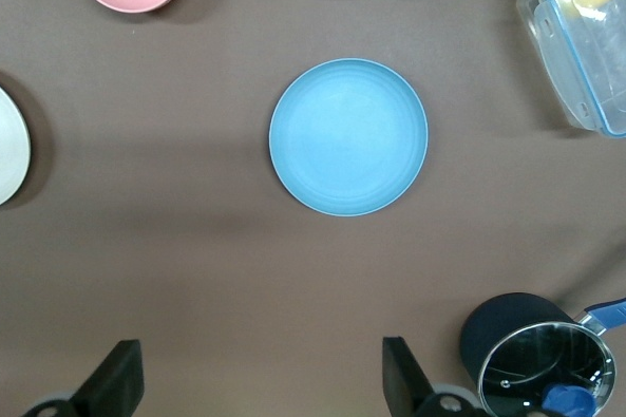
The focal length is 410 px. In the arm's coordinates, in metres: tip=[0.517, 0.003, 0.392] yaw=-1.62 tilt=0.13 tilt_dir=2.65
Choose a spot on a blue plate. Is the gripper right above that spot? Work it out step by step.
Blue plate: at (348, 137)
Where the gripper would land: (296, 170)
Error right in the picture ≈ 0.070 m
Error up in the picture ≈ 0.042 m
Picture right, in the arm's axes = (cos(yaw), sin(yaw)) = (cos(-1.62), sin(-1.62)) = (-0.049, -0.999)
Picture up, in the arm's axes = (-sin(yaw), cos(yaw)) = (0.999, -0.049)
Move = error right * picture right + error up * picture up = 0.070 * (-0.049, -0.999) + 0.042 * (0.999, -0.049) = (0.039, -0.072) m
Target = tip + move = (0.517, 0.003) + (0.039, -0.072) = (0.556, -0.069) m
Length of the move = sqrt(0.039^2 + (-0.072)^2) = 0.082 m
Lined up (within 0.02 m)? 0.082 >= 0.02, so no
